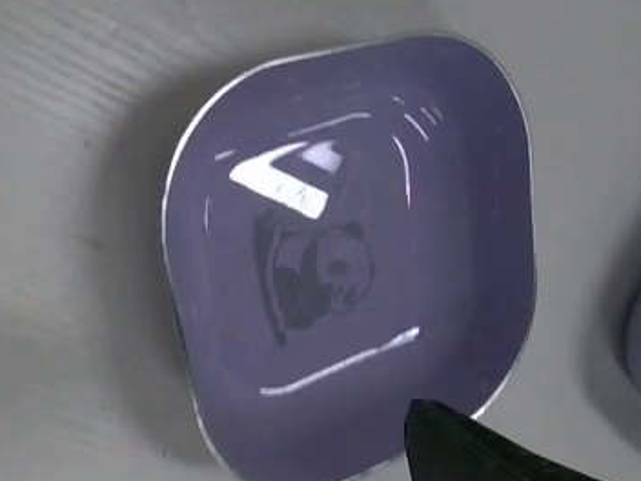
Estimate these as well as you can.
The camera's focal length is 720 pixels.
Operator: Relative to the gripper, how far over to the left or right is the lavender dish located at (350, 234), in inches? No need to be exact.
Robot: 2 in to the right
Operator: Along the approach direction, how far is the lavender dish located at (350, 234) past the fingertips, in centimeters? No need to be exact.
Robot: 11 cm
